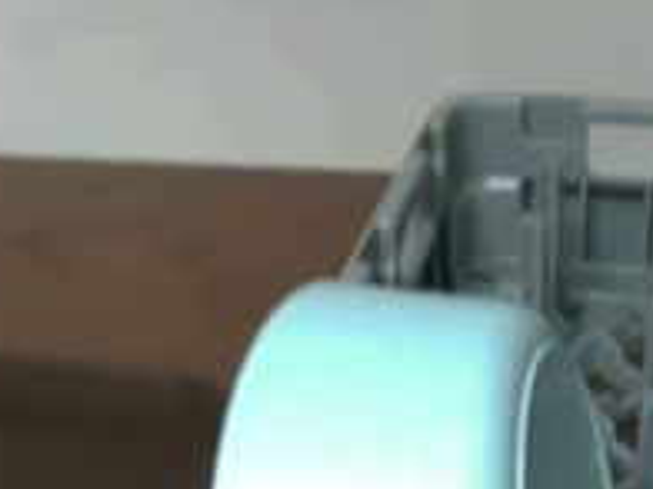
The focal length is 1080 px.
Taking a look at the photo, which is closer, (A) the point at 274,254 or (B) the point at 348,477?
(B) the point at 348,477

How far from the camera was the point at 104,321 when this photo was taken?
0.557 meters

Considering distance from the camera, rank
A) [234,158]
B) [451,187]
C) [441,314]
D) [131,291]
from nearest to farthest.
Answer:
[441,314]
[451,187]
[131,291]
[234,158]

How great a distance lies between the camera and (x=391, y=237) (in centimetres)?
41.1

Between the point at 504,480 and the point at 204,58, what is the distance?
52.3 centimetres

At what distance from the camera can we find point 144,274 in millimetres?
593

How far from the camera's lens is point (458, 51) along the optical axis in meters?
0.626

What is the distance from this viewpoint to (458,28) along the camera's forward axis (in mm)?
619

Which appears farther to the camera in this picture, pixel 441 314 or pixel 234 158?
pixel 234 158

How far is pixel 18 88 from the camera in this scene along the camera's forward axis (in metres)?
0.714

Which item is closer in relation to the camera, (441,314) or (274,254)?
(441,314)

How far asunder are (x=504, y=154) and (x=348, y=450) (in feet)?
1.136

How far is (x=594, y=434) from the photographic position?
23.5cm

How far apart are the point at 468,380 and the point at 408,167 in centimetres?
26.5

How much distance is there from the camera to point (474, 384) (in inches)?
7.45

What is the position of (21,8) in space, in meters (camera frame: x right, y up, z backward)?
(-0.175, 0.140, -0.686)

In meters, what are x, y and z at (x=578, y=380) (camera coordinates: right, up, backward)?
(0.054, -0.029, -0.228)

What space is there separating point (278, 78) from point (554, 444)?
19.11 inches

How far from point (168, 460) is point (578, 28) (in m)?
0.328

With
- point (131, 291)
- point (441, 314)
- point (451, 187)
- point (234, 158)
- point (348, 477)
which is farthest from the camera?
point (234, 158)

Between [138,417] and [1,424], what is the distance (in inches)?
2.23

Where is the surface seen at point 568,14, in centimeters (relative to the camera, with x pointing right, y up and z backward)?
(13.6, 12.9, -59.7)

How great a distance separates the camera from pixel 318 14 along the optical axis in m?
0.637
